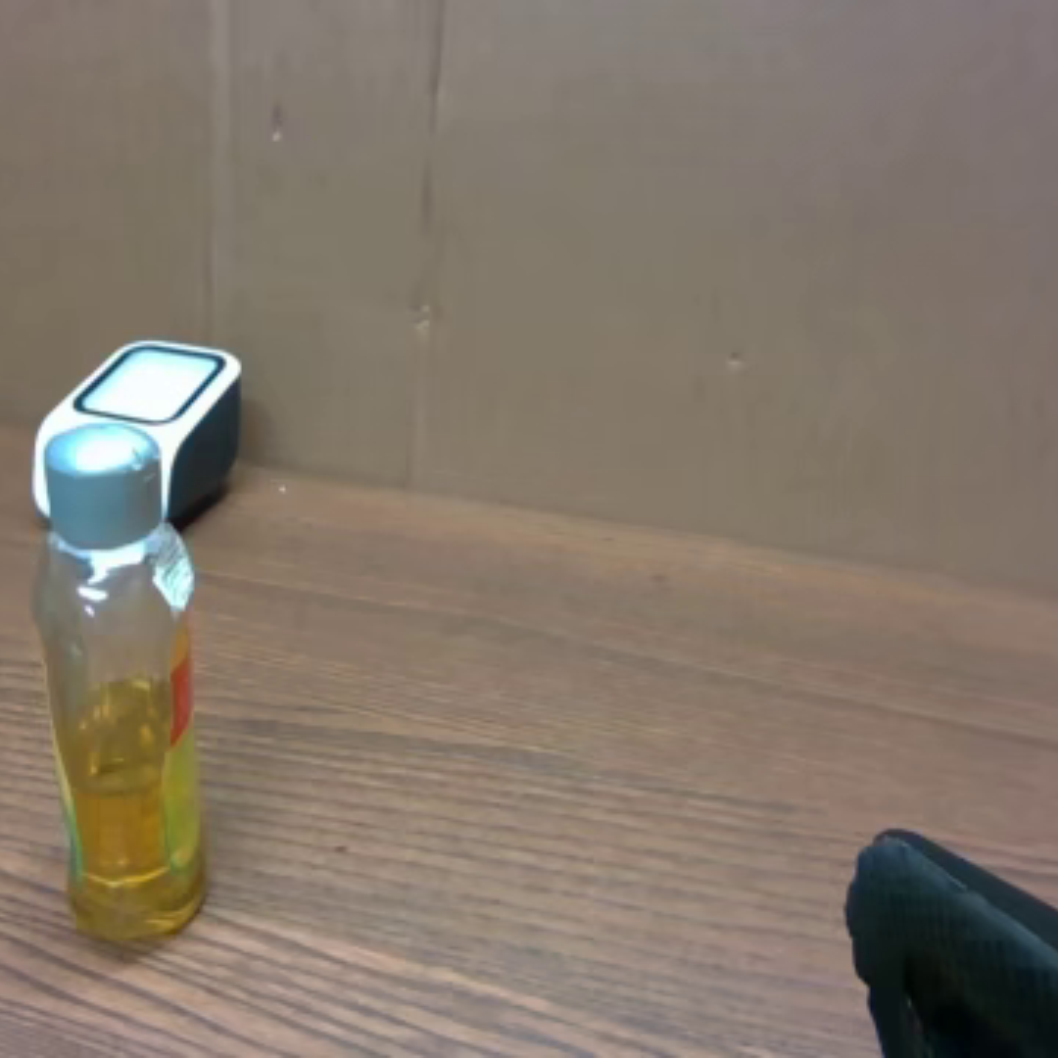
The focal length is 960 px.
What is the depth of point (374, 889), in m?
0.34
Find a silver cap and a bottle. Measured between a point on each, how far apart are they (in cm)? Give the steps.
Silver cap: pixel (101, 456), depth ≈ 25.4 cm
Bottle: pixel (116, 583), depth ≈ 26.3 cm
Gap in the image plane ≈ 3.4 cm
Depth gap = 26.3 − 25.4 = 0.9 cm
Total distance = √(gap in the image plane² + depth gap²) = √(3.4² + 0.9²) = 3.5 cm
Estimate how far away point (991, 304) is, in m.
0.52
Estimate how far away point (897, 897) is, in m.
0.09
